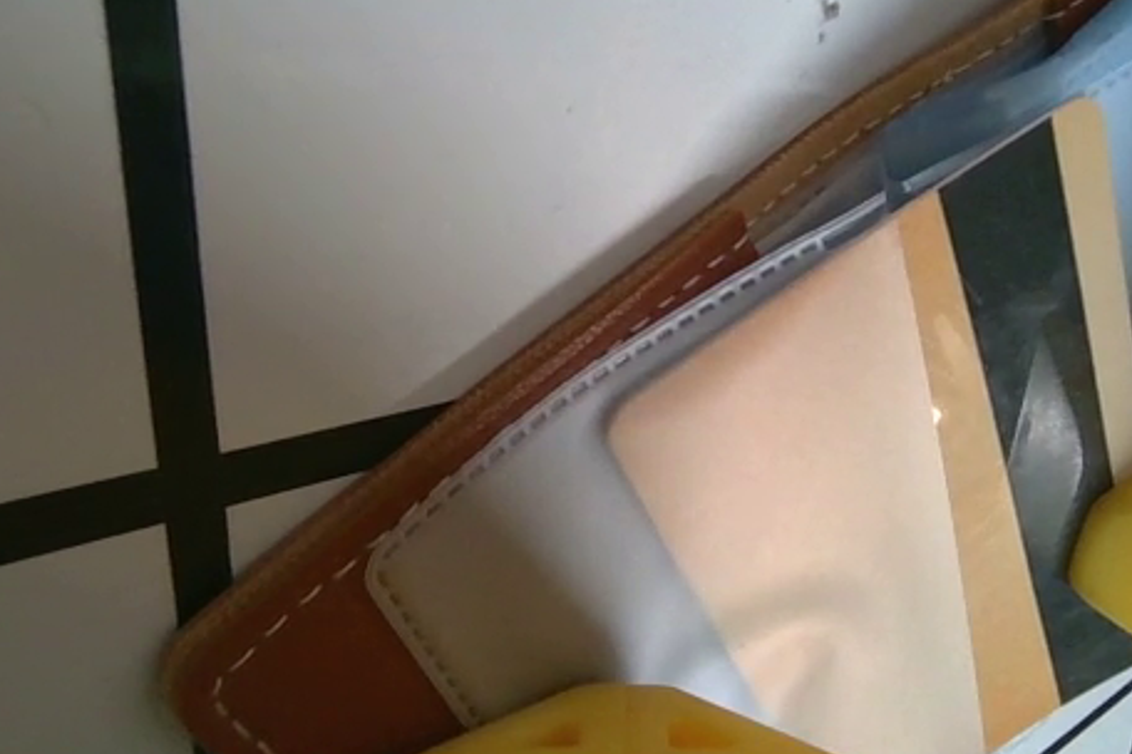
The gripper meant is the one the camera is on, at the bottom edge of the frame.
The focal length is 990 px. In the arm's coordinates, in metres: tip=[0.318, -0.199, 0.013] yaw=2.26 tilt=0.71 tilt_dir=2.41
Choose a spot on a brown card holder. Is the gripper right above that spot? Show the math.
Brown card holder: pixel (567, 370)
Spot straight below the gripper: (593, 706)
Error right in the image ≈ -0.006 m
Error up in the image ≈ 0.039 m
Image right, in the arm's axes = (cos(yaw), sin(yaw)) = (cos(2.26), sin(2.26)) = (-0.636, 0.772)
Image up, in the arm's axes = (-sin(yaw), cos(yaw)) = (-0.772, -0.636)
Move = error right × image right + error up × image up = -0.006 × (-0.636, 0.772) + 0.039 × (-0.772, -0.636) = (-0.026, -0.029) m
Goal = tip + move = (0.318, -0.199) + (-0.026, -0.029) = (0.292, -0.228) m
Length of the move = √((-0.026)² + (-0.029)²) = 0.039 m
Lined up (within 0.02 m)? 0.039 ≥ 0.02, so no
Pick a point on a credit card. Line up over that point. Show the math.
Credit card: pixel (887, 497)
Spot straight below the gripper: (593, 706)
Error right in the image ≈ 0.028 m
Error up in the image ≈ 0.018 m
Image right, in the arm's axes = (cos(yaw), sin(yaw)) = (cos(2.26), sin(2.26)) = (-0.636, 0.772)
Image up, in the arm's axes = (-sin(yaw), cos(yaw)) = (-0.772, -0.636)
Move = error right × image right + error up × image up = 0.028 × (-0.636, 0.772) + 0.018 × (-0.772, -0.636) = (-0.032, 0.010) m
Goal = tip + move = (0.318, -0.199) + (-0.032, 0.010) = (0.286, -0.189) m
Length of the move = √((-0.032)² + 0.010²) = 0.034 m
Lined up before moving (within 0.02 m)? 0.034 ≥ 0.02, so no
